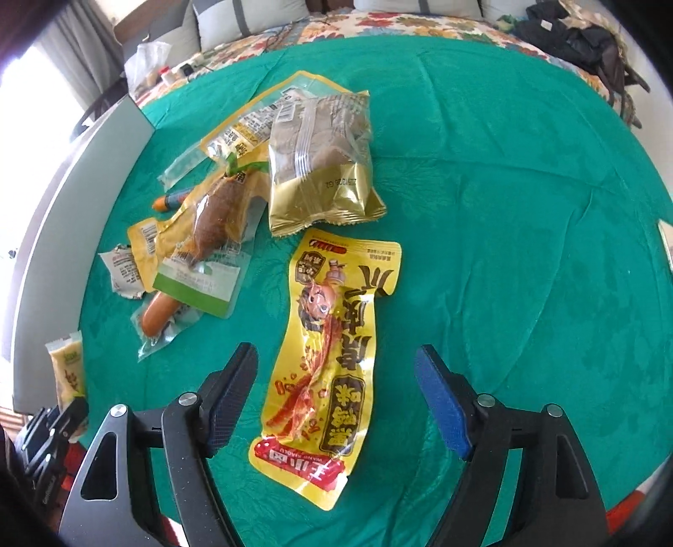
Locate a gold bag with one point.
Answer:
(324, 168)

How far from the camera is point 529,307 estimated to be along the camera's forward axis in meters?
0.135

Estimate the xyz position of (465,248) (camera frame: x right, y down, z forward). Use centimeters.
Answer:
(9.0, -2.0, 15.9)

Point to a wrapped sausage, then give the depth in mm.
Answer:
(157, 316), 172 mm

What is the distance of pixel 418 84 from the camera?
23.7cm

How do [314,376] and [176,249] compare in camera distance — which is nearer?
[314,376]

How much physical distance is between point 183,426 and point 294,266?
120 mm

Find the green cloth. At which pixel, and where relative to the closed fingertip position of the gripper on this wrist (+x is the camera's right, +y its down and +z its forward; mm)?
(526, 211), offset (151, -89, 28)

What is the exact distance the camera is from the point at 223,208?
17.5 centimetres

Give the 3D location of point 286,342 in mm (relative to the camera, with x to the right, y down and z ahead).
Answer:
(-28, 39, 151)

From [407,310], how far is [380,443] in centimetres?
8.3

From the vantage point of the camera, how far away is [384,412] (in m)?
0.134

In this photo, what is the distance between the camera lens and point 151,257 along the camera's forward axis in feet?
0.644

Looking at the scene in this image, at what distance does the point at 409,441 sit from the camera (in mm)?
124

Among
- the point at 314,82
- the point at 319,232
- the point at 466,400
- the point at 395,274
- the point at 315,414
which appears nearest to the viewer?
the point at 466,400

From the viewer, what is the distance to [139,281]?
0.196m

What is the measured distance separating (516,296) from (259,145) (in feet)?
0.769

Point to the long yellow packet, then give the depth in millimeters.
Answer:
(332, 358), 138 millimeters

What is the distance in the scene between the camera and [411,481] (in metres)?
0.114

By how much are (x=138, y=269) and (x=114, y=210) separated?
0.634 ft

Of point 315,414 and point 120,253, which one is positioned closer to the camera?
point 315,414
